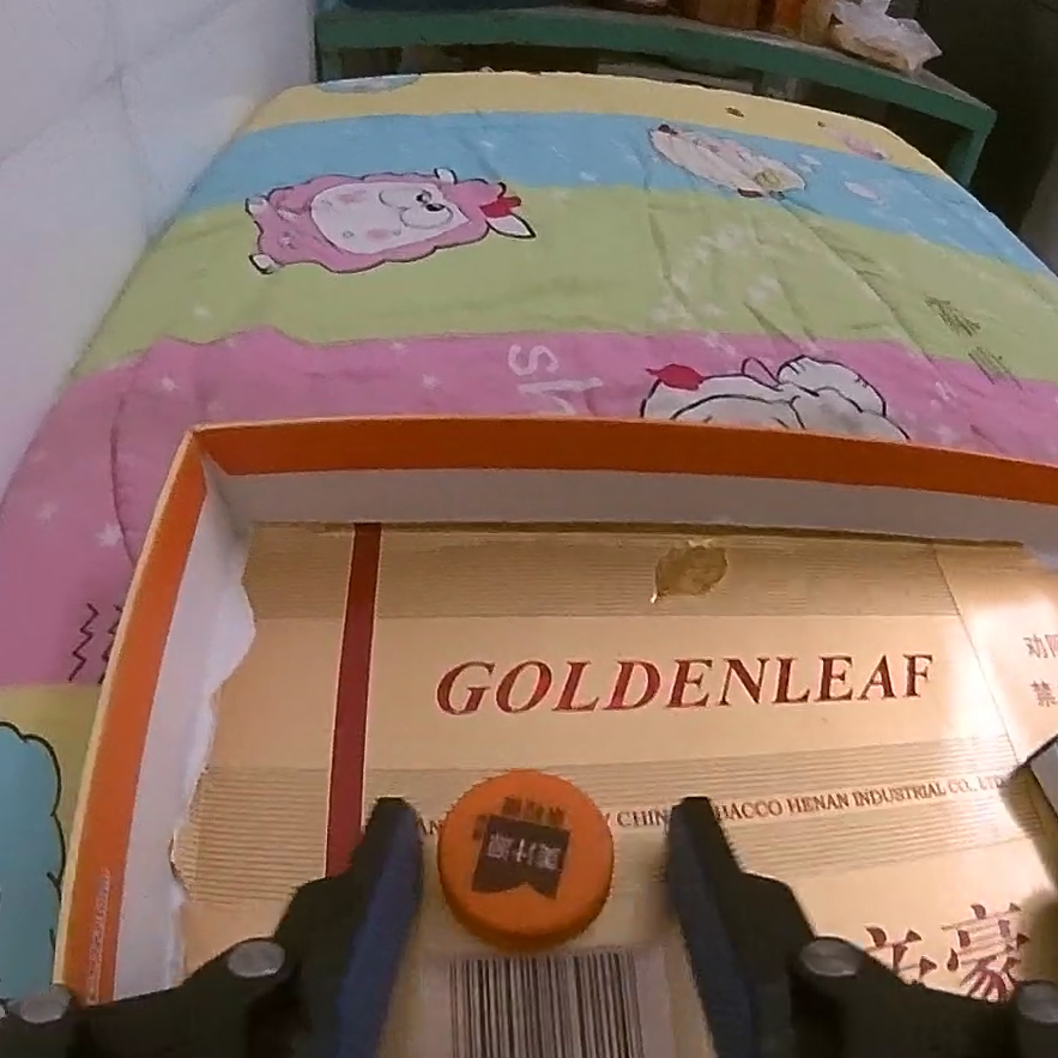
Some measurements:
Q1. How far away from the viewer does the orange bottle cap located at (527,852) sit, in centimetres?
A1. 11.1

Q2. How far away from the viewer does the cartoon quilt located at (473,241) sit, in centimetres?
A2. 25.6

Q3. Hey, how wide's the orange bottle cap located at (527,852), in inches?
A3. 1.1

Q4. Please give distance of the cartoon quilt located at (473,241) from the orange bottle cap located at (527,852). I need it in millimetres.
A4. 235

